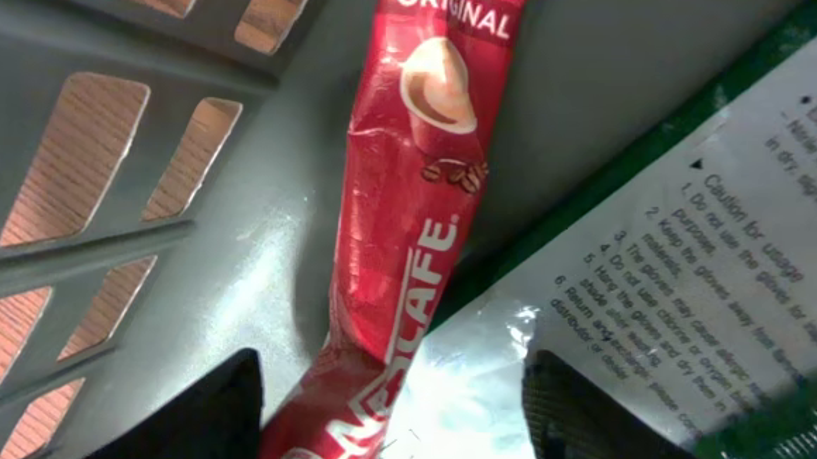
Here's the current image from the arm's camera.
> Move the jaws to point at the red coffee stick sachet: how far each way?
4 millimetres right, 37 millimetres up
> With respect to the gripper, is the green-and-white packet located on the left or on the right?
right
> Depth estimate for the red coffee stick sachet, please.
around 80 millimetres
> Should the arm shift up or down, in the image from its camera, to be aimed at the green-and-white packet?
up
